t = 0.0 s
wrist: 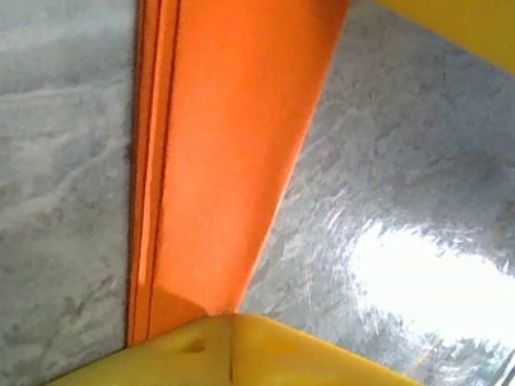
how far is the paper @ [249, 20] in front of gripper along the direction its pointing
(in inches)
0.3 inches
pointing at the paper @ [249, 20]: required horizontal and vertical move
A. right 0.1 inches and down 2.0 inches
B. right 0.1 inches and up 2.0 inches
B
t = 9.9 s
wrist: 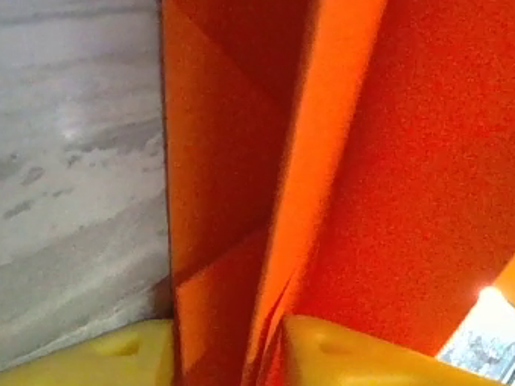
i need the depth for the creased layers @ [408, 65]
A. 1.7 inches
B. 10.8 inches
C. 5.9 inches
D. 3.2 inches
D
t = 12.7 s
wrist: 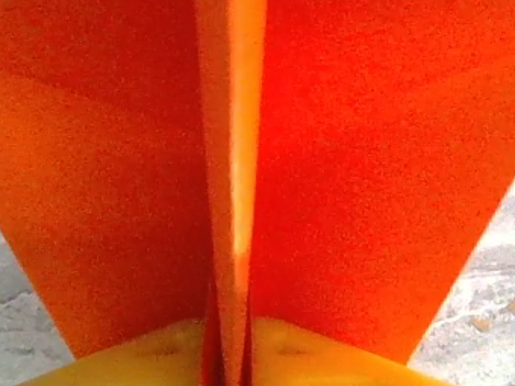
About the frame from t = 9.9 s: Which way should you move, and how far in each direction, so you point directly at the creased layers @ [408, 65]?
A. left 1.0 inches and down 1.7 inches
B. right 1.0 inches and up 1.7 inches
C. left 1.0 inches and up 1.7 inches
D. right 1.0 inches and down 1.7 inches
B
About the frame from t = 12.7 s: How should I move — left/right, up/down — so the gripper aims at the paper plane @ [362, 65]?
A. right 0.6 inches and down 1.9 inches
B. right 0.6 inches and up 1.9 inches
B
